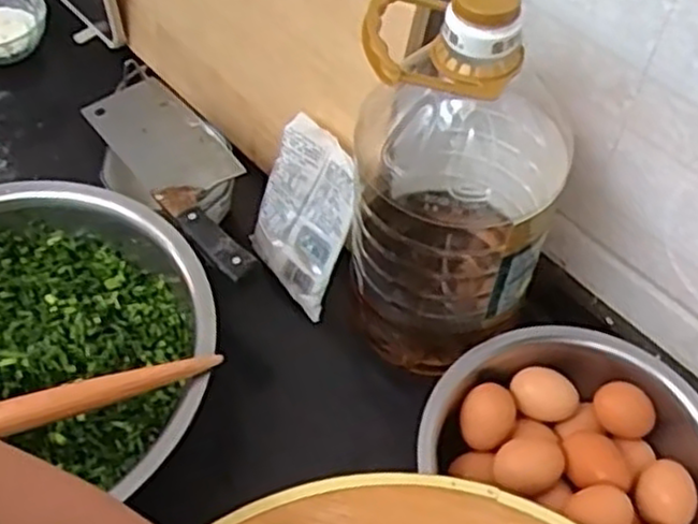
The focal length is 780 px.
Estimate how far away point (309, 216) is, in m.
0.726
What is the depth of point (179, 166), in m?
0.731
